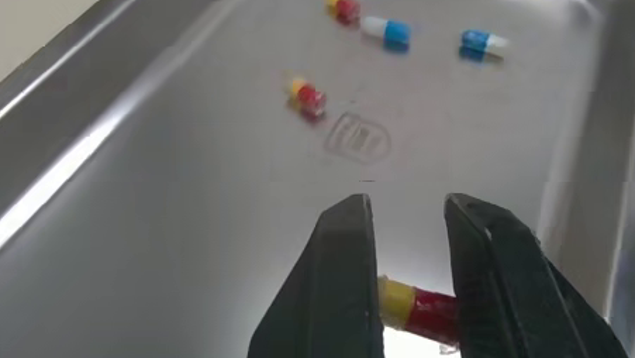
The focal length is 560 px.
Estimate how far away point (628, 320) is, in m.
0.146
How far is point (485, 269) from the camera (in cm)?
7.6
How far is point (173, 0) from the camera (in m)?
0.233
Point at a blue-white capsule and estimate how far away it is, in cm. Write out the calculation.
Pixel: (478, 45)
Endpoints: (461, 45), (507, 45)
Apparent span = 507 − 461 = 46 px
Actual span ≈ 2.0 cm
Depth = focal length × actual span / apparent span = 560 × 2.0 / 46 = 24.3 cm
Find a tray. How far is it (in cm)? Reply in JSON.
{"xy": [114, 214], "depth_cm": 18.4}
